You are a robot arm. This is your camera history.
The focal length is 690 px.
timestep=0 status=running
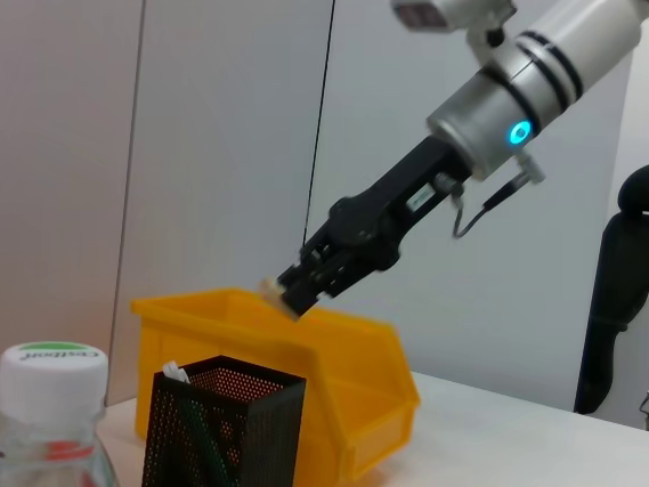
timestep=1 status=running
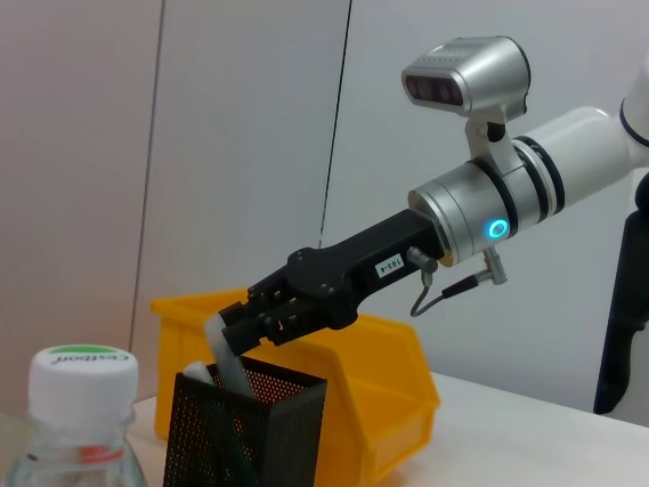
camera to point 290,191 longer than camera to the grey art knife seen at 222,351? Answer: Yes.
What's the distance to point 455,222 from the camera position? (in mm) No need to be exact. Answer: 453 millimetres.
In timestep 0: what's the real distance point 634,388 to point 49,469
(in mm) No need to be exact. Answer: 2532 millimetres.
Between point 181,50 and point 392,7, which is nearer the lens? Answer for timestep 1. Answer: Point 181,50.
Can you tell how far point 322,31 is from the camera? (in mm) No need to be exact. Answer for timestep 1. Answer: 909 millimetres.
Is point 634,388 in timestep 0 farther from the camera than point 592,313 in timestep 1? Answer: Yes.
